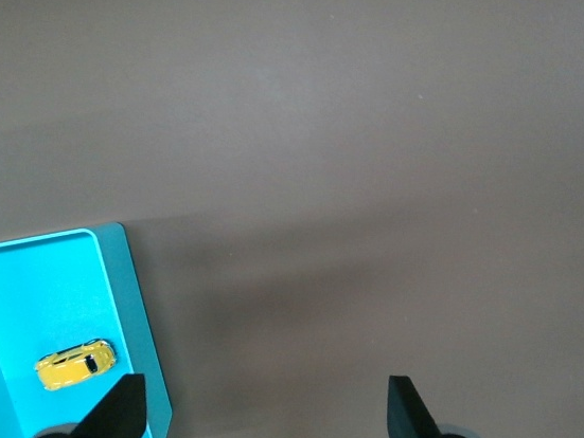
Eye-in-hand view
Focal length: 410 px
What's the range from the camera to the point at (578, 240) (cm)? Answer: 57.9 cm
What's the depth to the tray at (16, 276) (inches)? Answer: 22.1 in
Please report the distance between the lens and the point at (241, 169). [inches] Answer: 21.6 in
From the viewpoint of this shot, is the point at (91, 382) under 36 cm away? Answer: no
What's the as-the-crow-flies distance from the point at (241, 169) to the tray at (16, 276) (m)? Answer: 0.344 m
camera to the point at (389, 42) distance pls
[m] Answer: 0.527 m
